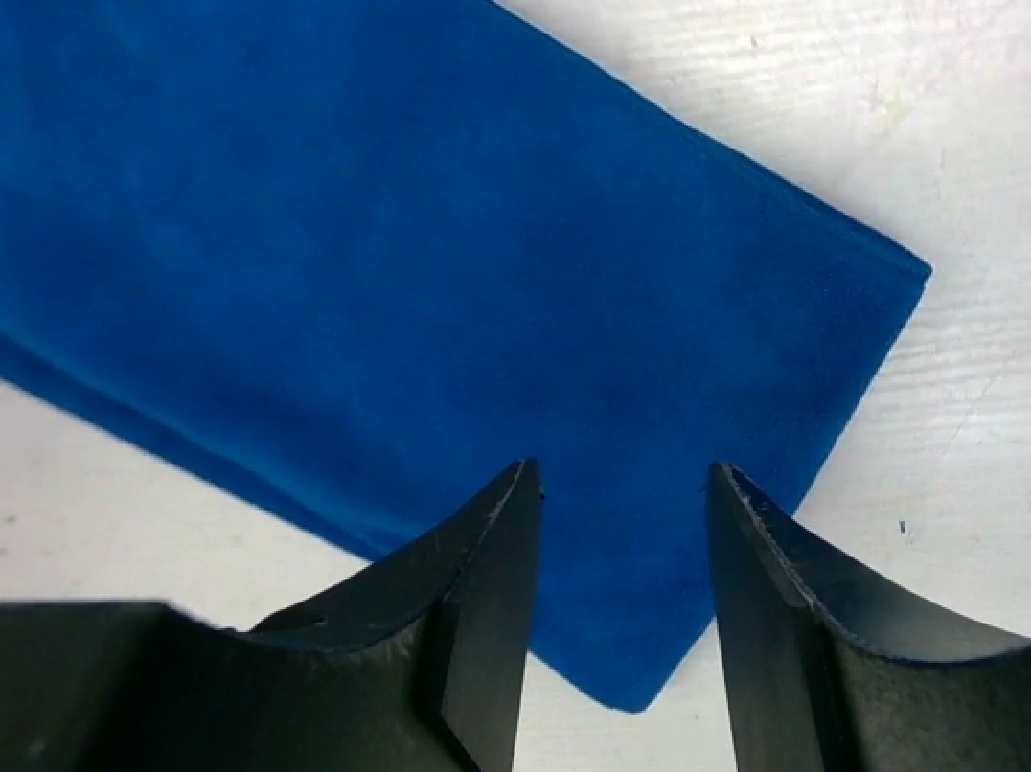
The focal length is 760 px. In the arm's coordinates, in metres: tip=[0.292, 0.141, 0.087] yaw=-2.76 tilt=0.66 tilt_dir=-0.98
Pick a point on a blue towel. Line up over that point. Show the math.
Blue towel: at (347, 244)
Going straight down, the gripper lands at: (661, 401)
Offset right in the picture ≈ -0.088 m
Offset up in the picture ≈ 0.044 m
Picture right, in the arm's axes = (cos(yaw), sin(yaw)) = (cos(-2.76), sin(-2.76)) = (-0.928, -0.372)
Picture up, in the arm's axes = (-sin(yaw), cos(yaw)) = (0.372, -0.928)
Move = offset right × picture right + offset up × picture up = -0.088 × (-0.928, -0.372) + 0.044 × (0.372, -0.928) = (0.098, -0.008) m
Goal = tip + move = (0.292, 0.141) + (0.098, -0.008) = (0.390, 0.133) m
Length of the move = √(0.098² + (-0.008)²) = 0.098 m
Already lined up (within 0.02 m)? 0.098 ≥ 0.02, so no
